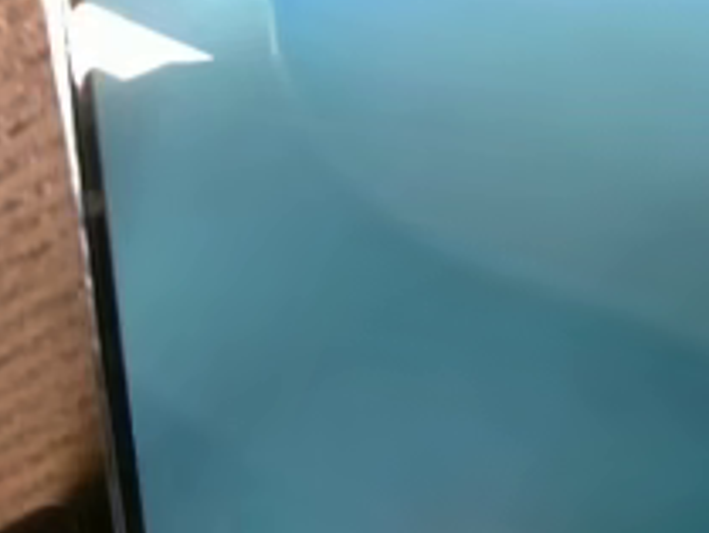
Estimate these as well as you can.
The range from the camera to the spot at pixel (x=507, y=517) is 0.09 meters.
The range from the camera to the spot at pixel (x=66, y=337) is 0.10 meters.
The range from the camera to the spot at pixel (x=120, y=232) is 0.08 meters.
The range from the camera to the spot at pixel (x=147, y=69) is 0.08 meters.
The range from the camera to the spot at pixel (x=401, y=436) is 0.08 meters.
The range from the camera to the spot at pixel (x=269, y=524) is 0.09 meters.
